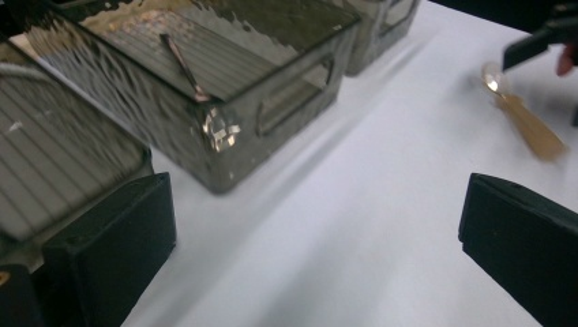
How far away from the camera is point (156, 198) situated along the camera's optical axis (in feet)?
0.249

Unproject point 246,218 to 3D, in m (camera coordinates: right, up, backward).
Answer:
(-0.027, -0.035, -0.189)

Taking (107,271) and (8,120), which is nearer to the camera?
(107,271)

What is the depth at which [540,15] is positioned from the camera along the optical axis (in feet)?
1.559

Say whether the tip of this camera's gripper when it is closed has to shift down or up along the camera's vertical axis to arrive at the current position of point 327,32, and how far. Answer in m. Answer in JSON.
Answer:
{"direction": "up", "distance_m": 0.117}

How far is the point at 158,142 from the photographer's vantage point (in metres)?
0.205

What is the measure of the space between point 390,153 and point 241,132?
130 millimetres

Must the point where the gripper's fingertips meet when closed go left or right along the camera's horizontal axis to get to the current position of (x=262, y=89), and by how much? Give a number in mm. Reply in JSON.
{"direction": "left", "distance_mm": 24}

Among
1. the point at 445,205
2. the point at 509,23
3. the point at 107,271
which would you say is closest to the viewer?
the point at 107,271

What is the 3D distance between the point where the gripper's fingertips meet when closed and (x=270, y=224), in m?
0.083

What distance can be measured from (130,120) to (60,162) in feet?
0.171

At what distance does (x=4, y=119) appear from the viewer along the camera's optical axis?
8.62 inches

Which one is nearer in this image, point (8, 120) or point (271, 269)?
point (271, 269)

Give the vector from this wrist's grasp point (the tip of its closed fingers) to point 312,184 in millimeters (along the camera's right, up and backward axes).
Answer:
(7, -7, -97)

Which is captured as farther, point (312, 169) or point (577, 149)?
point (577, 149)

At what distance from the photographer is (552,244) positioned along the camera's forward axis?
0.204 ft

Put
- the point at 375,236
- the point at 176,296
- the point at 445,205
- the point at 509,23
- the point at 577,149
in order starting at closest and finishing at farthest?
the point at 176,296 → the point at 375,236 → the point at 445,205 → the point at 577,149 → the point at 509,23

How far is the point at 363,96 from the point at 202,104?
18.7cm

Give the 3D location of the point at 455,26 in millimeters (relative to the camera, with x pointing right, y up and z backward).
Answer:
(233, 192, -409)

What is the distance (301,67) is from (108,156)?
0.125 metres

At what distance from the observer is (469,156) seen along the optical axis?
0.247 metres

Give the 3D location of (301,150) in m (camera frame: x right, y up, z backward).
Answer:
(0.010, 0.010, -0.231)

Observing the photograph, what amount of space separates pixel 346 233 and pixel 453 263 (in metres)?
0.068

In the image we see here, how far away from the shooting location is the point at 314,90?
22.5 centimetres

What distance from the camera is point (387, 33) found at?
0.312 m

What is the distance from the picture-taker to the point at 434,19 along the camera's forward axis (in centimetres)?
41.7

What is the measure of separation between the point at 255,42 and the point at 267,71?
37 millimetres
